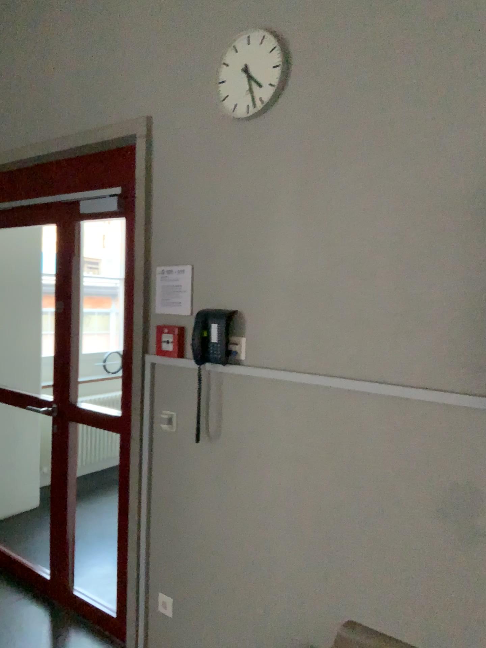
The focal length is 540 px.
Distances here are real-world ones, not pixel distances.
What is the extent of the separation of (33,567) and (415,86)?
10.2 ft

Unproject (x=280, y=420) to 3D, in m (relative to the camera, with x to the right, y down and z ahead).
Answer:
(0.14, 0.38, 2.00)

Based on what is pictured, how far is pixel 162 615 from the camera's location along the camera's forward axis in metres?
2.40

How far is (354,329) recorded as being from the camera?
1.81m

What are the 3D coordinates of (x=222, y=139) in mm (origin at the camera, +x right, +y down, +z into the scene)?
(-76, -703, 2143)

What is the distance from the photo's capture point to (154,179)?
93.7 inches

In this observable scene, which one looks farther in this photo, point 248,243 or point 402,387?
point 248,243

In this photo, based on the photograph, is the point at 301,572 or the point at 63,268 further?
the point at 63,268

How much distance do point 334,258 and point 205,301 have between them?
0.61 meters

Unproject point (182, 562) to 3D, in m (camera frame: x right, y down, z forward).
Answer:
(-0.26, 1.05, 2.32)

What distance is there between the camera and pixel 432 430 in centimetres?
165

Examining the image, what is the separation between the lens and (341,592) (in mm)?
1850

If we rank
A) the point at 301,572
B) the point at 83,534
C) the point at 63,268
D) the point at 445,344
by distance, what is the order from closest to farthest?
1. the point at 445,344
2. the point at 301,572
3. the point at 63,268
4. the point at 83,534

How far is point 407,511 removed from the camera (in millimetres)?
1705

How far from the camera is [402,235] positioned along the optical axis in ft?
5.59

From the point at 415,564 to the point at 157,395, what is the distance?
48.4 inches

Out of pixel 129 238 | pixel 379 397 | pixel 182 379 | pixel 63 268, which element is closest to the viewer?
pixel 379 397

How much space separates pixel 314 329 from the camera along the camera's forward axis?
1.90 meters

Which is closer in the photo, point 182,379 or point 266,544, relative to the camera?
point 266,544

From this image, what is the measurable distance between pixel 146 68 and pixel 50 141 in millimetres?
768

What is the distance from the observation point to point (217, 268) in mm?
2170

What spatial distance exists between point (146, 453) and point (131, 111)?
1.55 m

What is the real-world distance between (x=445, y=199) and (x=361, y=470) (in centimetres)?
90
